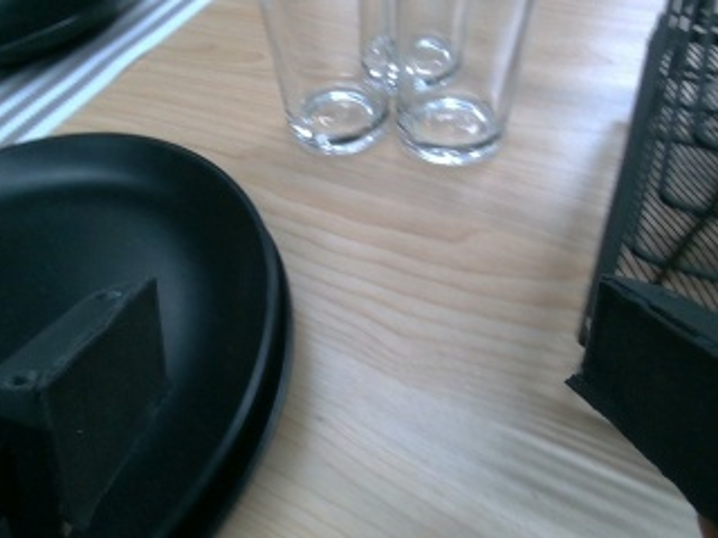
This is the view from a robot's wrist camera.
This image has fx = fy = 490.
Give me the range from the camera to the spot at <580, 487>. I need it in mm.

161 millimeters

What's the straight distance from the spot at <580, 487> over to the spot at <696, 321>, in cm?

11.2 centimeters

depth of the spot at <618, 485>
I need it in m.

0.161 meters

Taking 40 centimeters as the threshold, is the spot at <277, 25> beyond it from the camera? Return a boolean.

false

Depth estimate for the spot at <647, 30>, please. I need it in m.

0.318 meters

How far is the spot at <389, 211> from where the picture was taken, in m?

0.238 meters

